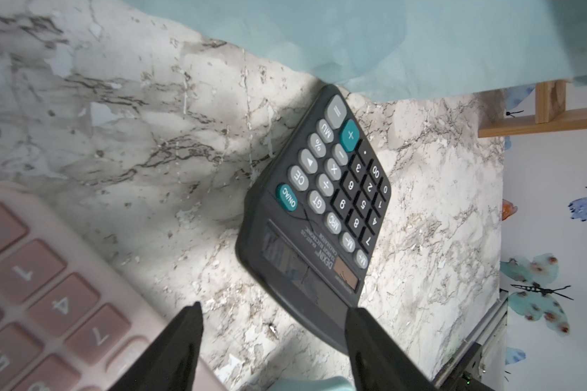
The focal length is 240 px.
[request] Suppose a grasp at the current spot misses the pink calculator located at (40,322). Seen from the camera, which side of the empty grasp is the pink calculator located at (40,322) on, left or right?
[reply] left
[request] Supposing the image were spun a quarter turn four times, would the black calculator located at (318,197) lie to the right or left of the pink calculator located at (40,322)?
[reply] right
